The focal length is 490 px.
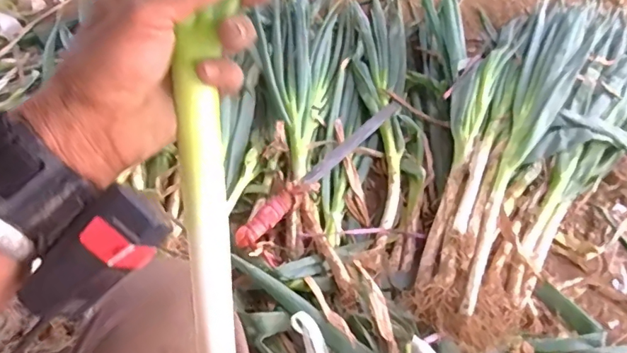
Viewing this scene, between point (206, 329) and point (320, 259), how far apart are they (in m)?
0.511

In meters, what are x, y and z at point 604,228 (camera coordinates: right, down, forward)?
(0.529, 0.094, 0.895)

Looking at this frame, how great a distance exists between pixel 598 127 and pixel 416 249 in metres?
0.409

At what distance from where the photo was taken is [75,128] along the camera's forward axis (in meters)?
0.215

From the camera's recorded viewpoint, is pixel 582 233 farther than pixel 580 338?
Yes

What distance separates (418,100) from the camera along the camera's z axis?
3.481 feet

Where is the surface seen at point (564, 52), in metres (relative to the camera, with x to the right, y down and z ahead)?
(0.513, -0.253, 1.008)

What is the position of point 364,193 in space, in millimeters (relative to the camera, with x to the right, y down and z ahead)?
(93, 31, 904)

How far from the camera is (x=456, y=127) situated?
937mm

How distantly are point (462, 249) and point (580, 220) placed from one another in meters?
0.298

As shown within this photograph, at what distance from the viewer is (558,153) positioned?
0.869 m

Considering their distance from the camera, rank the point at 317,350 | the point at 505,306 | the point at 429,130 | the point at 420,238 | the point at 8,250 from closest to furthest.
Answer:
the point at 8,250
the point at 317,350
the point at 505,306
the point at 420,238
the point at 429,130

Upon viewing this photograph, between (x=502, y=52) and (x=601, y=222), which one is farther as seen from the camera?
(x=502, y=52)

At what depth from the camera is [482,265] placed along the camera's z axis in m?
0.748

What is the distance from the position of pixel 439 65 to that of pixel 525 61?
17.6 cm

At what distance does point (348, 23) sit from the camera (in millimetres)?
1201

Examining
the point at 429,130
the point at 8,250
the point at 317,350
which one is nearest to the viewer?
the point at 8,250

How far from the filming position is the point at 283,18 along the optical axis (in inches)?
45.19

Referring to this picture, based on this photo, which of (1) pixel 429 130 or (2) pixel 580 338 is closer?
(2) pixel 580 338

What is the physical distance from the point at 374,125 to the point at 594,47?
0.509m

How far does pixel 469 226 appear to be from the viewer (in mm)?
792

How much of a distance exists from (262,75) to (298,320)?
54.5 centimetres

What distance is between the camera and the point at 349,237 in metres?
0.838
